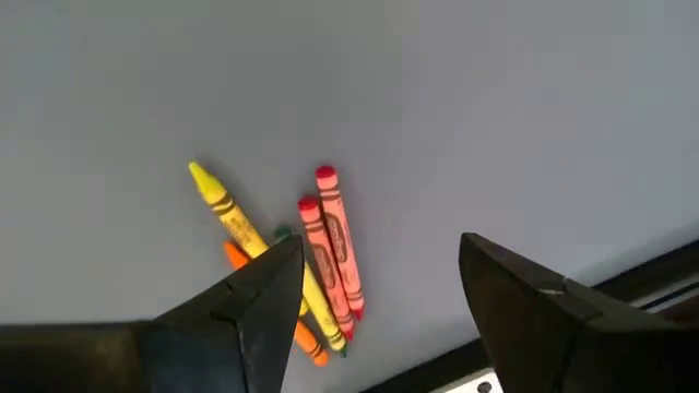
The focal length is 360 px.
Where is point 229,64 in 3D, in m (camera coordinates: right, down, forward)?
(-0.041, -0.045, 0.121)

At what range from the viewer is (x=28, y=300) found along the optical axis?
14.8 centimetres

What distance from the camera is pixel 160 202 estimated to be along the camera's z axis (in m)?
0.14

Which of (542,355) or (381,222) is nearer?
(542,355)

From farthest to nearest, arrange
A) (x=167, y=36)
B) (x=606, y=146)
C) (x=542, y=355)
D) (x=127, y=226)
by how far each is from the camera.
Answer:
(x=606, y=146) > (x=127, y=226) > (x=167, y=36) > (x=542, y=355)

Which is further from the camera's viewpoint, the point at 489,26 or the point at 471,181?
the point at 471,181

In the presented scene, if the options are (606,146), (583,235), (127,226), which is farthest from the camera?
(583,235)

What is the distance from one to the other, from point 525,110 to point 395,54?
62 millimetres

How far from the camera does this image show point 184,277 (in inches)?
6.12

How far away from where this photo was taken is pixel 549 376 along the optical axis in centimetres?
6.6

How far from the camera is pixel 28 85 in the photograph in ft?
0.37

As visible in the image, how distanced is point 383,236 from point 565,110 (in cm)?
9.5

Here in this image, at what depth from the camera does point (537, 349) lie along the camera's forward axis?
69mm

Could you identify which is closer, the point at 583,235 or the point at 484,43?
the point at 484,43

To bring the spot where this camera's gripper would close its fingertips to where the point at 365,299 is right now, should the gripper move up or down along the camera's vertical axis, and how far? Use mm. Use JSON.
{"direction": "down", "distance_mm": 35}

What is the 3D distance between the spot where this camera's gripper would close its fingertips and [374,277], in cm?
6.9

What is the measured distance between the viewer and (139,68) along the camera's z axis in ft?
0.38

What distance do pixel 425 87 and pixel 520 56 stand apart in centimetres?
3.9

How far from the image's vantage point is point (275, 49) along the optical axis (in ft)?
0.40

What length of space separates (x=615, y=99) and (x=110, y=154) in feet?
0.68

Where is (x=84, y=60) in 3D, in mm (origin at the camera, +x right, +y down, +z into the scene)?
(-85, -43, 113)

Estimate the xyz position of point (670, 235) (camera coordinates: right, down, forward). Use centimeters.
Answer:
(18.0, 2.3, 19.6)

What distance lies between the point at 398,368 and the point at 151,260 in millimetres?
147

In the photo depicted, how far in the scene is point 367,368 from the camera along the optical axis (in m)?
0.20

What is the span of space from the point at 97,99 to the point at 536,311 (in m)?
0.14

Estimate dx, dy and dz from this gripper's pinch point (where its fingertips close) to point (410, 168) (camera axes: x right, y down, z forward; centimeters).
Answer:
(1.6, -2.9, 4.1)

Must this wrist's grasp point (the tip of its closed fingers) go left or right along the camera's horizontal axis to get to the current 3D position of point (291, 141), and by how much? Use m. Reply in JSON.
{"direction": "left", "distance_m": 0.033}
